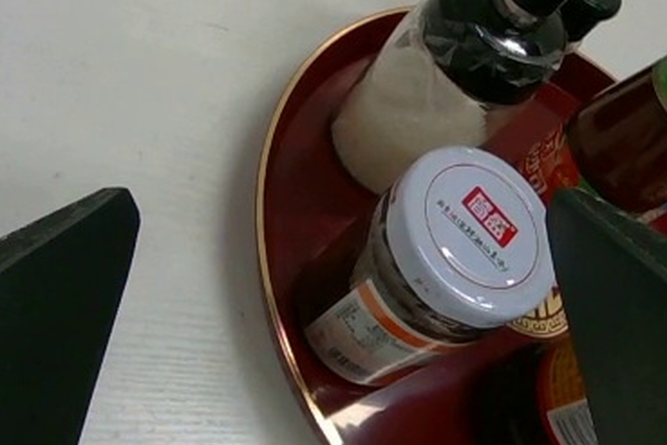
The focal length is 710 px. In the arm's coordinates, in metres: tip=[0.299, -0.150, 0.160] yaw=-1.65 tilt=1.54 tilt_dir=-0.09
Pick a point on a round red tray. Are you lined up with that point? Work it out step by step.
Round red tray: at (288, 225)
Going straight down, the gripper lands at: (161, 395)
Gap right in the image ≈ 0.041 m
Gap up in the image ≈ 0.077 m
Image right, in the arm's axes = (cos(yaw), sin(yaw)) = (cos(-1.65), sin(-1.65)) = (-0.079, -0.997)
Image up, in the arm's axes = (-sin(yaw), cos(yaw)) = (0.997, -0.079)
Move = gap right × image right + gap up × image up = 0.041 × (-0.079, -0.997) + 0.077 × (0.997, -0.079) = (0.074, -0.047) m
Target = tip + move = (0.299, -0.150) + (0.074, -0.047) = (0.373, -0.197) m
Length of the move = √(0.074² + (-0.047)²) = 0.088 m
Lined up (within 0.02 m)? 0.088 ≥ 0.02, so no
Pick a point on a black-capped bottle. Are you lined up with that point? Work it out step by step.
Black-capped bottle: at (465, 53)
Going straight down, the gripper lands at: (161, 395)
Gap right in the image ≈ 0.069 m
Gap up in the image ≈ 0.107 m
Image right, in the arm's axes = (cos(yaw), sin(yaw)) = (cos(-1.65), sin(-1.65)) = (-0.079, -0.997)
Image up, in the arm's axes = (-sin(yaw), cos(yaw)) = (0.997, -0.079)
Move = gap right × image right + gap up × image up = 0.069 × (-0.079, -0.997) + 0.107 × (0.997, -0.079) = (0.101, -0.077) m
Target = tip + move = (0.299, -0.150) + (0.101, -0.077) = (0.400, -0.227) m
Length of the move = √(0.101² + (-0.077)²) = 0.127 m
Lined up (within 0.02 m)? 0.127 ≥ 0.02, so no
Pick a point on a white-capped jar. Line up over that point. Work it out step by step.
White-capped jar: at (438, 261)
Going straight down, the gripper lands at: (161, 395)
Gap right in the image ≈ 0.056 m
Gap up in the image ≈ 0.022 m
Image right, in the arm's axes = (cos(yaw), sin(yaw)) = (cos(-1.65), sin(-1.65)) = (-0.079, -0.997)
Image up, in the arm's axes = (-sin(yaw), cos(yaw)) = (0.997, -0.079)
Move = gap right × image right + gap up × image up = 0.056 × (-0.079, -0.997) + 0.022 × (0.997, -0.079) = (0.018, -0.058) m
Target = tip + move = (0.299, -0.150) + (0.018, -0.058) = (0.317, -0.208) m
Length of the move = √(0.018² + (-0.058)²) = 0.061 m
Lined up to begin with (within 0.02 m)? 0.061 ≥ 0.02, so no
